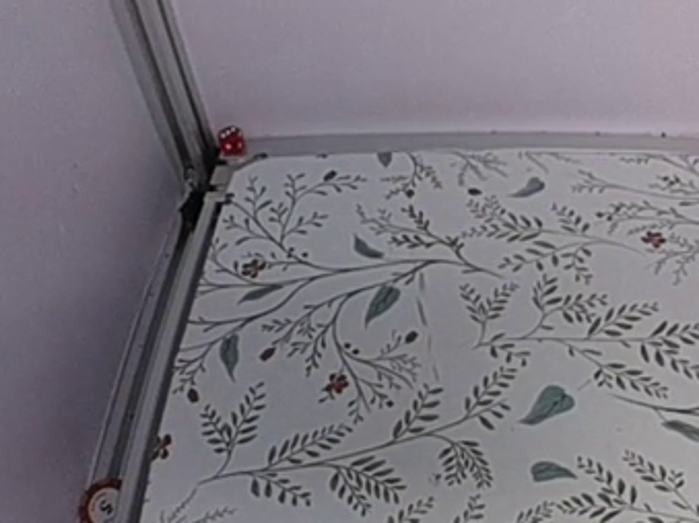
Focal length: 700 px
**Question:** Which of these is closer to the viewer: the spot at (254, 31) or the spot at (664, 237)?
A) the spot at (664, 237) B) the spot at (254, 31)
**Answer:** A

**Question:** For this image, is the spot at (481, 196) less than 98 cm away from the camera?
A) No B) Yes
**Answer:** B

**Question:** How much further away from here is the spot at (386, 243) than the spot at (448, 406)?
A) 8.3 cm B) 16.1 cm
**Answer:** A

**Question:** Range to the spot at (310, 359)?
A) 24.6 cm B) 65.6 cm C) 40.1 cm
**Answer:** C

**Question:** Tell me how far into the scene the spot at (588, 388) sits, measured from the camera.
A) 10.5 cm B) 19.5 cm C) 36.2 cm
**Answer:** C

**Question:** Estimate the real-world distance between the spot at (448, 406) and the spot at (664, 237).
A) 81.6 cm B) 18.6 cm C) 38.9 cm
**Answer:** B

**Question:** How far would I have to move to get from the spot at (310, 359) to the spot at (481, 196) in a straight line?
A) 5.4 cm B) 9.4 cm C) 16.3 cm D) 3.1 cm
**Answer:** C

